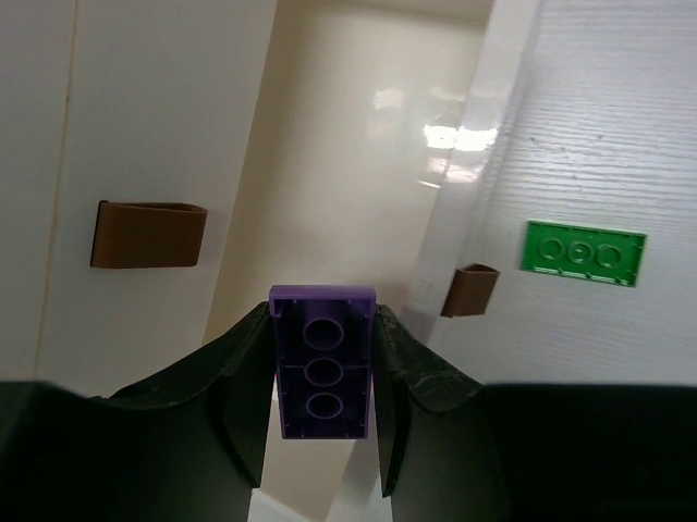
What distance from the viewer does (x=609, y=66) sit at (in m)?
0.25

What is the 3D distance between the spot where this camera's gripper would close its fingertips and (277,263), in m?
0.11

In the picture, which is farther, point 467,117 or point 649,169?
point 649,169

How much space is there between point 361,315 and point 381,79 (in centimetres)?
14.0

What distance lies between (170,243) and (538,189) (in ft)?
0.75

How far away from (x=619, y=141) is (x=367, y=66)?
15.8 centimetres

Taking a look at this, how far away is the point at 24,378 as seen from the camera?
124 mm

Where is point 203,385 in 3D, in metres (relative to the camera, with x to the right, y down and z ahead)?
(-0.025, 0.022, 0.078)

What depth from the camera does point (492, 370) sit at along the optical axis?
29.6 cm

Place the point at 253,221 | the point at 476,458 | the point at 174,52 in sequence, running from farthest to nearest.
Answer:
the point at 253,221
the point at 174,52
the point at 476,458

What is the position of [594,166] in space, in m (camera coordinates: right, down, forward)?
(0.155, -0.060, 0.258)

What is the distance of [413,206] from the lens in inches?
8.50

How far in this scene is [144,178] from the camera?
0.444ft

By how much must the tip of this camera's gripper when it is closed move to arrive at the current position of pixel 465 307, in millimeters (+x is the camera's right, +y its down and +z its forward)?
(56, 0, 24)

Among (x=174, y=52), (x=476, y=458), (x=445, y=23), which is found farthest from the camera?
(x=445, y=23)

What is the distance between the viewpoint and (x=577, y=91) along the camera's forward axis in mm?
256

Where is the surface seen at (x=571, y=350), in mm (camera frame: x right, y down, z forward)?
(150, 56, 275)

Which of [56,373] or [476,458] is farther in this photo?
[56,373]

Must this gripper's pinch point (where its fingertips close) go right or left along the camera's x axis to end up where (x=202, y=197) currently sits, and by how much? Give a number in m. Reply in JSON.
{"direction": "left", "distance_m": 0.048}

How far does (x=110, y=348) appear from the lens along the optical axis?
15.2cm

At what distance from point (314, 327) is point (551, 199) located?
0.20m

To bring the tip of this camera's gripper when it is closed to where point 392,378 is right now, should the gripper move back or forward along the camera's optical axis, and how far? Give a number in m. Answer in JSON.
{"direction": "back", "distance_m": 0.064}

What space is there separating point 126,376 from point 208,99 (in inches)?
4.30

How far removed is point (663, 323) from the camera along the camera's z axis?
0.25 metres

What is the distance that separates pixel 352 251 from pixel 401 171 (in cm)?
4.9

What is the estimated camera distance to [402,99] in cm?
21.5

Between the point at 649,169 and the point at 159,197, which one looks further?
the point at 649,169
